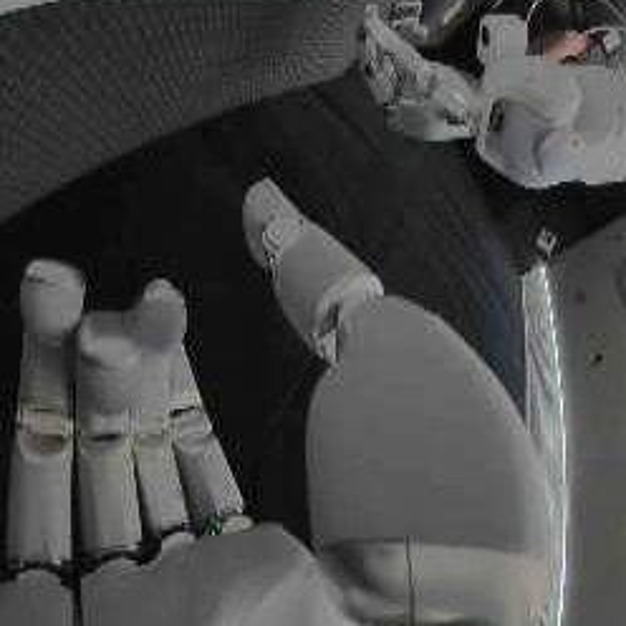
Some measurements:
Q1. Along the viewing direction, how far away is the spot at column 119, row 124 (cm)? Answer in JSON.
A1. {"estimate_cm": 24.3}

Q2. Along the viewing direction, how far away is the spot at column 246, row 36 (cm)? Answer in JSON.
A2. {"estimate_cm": 30.2}

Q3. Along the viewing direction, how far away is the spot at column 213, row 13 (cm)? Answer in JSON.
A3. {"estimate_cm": 23.0}

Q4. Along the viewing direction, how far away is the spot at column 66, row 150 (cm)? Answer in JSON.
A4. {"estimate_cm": 20.3}

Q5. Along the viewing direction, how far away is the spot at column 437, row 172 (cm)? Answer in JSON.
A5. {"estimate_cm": 226.6}

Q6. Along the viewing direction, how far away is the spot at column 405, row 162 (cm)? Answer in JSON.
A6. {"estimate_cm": 193.6}

